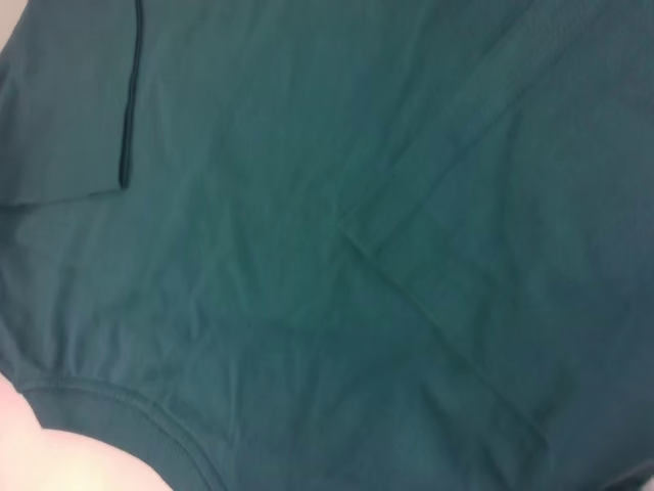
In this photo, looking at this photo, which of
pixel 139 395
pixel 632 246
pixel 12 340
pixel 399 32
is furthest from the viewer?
pixel 12 340

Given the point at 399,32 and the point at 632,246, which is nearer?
the point at 632,246

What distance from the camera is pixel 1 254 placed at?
0.399m

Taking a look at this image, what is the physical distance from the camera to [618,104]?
215 mm

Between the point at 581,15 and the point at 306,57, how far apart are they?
0.415 feet

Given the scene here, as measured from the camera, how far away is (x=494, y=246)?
0.232 meters

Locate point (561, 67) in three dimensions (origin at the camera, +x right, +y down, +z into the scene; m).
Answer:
(0.084, -0.066, 0.229)

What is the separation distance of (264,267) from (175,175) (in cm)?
8.3

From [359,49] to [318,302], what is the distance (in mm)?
116

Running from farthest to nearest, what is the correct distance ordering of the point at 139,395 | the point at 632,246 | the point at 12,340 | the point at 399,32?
the point at 12,340 → the point at 139,395 → the point at 399,32 → the point at 632,246

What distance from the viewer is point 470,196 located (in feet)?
0.788

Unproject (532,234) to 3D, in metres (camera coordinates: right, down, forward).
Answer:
(0.072, -0.005, 0.225)

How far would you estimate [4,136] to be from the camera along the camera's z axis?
434mm

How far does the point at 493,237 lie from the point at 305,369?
0.098 m

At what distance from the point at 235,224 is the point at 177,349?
0.068 meters

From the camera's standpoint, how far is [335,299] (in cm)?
26.5

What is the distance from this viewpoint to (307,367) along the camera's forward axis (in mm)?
267

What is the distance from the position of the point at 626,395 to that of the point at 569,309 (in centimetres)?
3.2

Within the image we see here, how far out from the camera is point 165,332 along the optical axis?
31.3cm

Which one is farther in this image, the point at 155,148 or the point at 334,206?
the point at 155,148

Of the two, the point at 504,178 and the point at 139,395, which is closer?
the point at 504,178

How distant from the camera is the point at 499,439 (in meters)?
0.221

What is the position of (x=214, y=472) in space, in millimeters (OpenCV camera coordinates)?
(-54, 103, 285)
